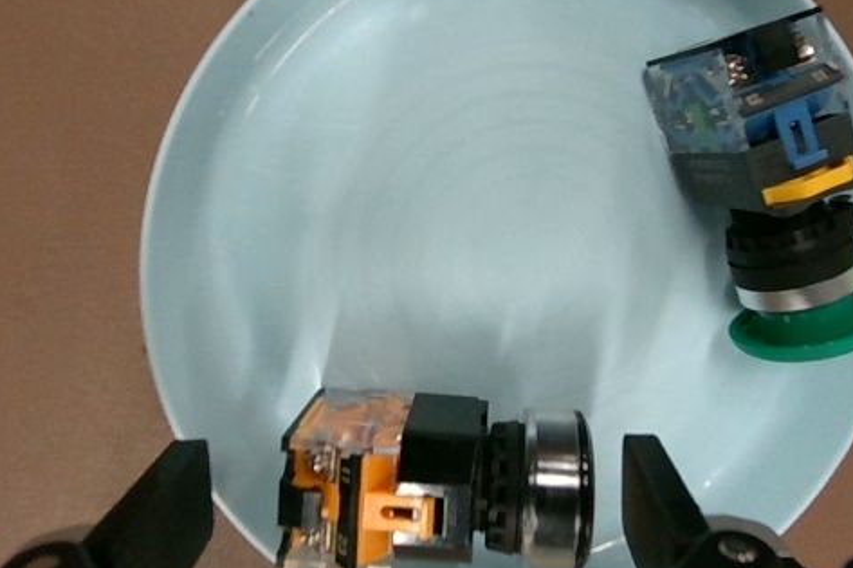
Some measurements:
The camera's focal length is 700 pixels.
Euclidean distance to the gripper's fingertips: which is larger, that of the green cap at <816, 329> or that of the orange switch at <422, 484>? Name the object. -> green cap
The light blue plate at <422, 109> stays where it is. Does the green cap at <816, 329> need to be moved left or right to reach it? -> left
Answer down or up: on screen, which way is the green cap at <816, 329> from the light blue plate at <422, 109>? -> down
